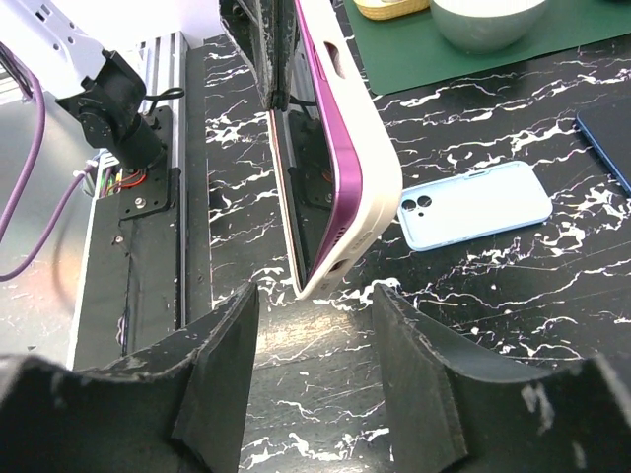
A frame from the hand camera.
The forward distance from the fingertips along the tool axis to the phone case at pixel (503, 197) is 220 mm.
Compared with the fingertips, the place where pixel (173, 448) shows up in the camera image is lower.
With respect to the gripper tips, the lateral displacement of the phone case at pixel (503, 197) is 200 mm to the right.
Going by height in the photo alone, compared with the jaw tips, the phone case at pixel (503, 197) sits higher.
